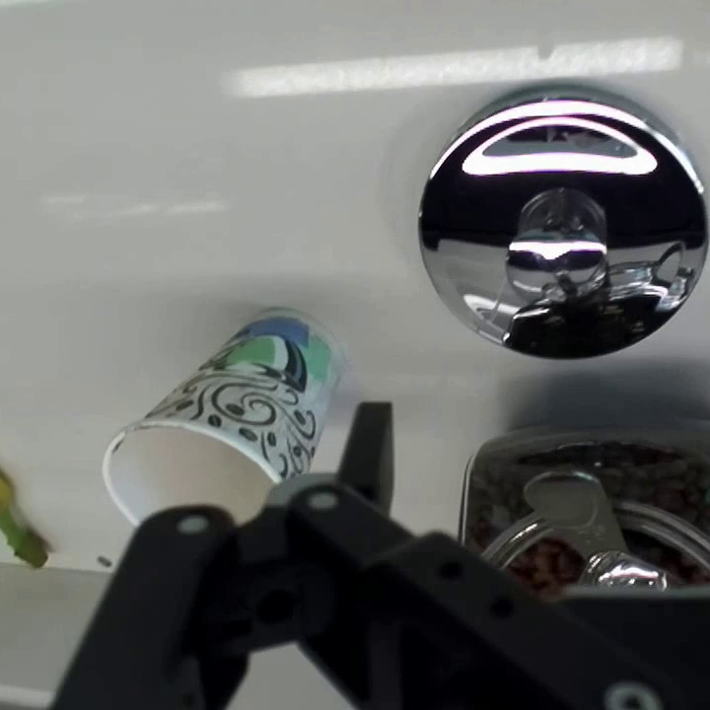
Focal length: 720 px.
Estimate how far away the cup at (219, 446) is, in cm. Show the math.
Physical span ≈ 13.1 cm
Opposite edges: (131, 520), (337, 347)
Span in the image = √((337 - 131)² + (520 - 347)²) = 269 px
Depth = focal length · physical span / span in the image = 720 · 13.1 / 269 = 35.1 cm
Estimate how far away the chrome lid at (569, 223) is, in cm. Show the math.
Physical span ≈ 12.6 cm
Opposite edges: (419, 223), (705, 223)
Span in the image = 705 - 419 = 286 px
Depth = focal length · physical span / span in the image = 720 · 12.6 / 286 = 31.7 cm
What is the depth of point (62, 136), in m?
0.362
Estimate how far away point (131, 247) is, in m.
0.393
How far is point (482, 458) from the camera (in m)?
0.338
